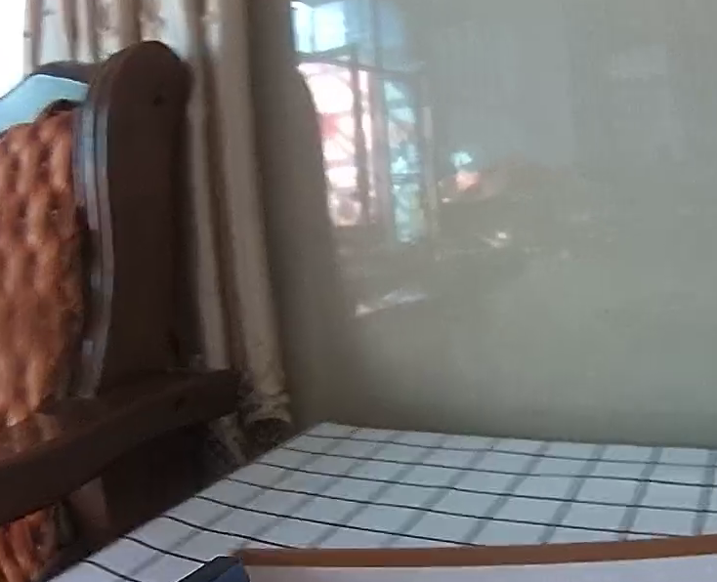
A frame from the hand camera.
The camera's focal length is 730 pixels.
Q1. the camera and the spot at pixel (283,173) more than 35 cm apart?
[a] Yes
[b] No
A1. [a]

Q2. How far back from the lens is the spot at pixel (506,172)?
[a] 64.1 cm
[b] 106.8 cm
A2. [a]

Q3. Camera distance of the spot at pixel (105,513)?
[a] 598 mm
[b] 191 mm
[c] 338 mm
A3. [a]

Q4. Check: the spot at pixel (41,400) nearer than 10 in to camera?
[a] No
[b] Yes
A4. [a]

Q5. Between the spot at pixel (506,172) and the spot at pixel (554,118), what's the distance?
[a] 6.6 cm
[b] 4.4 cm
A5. [a]

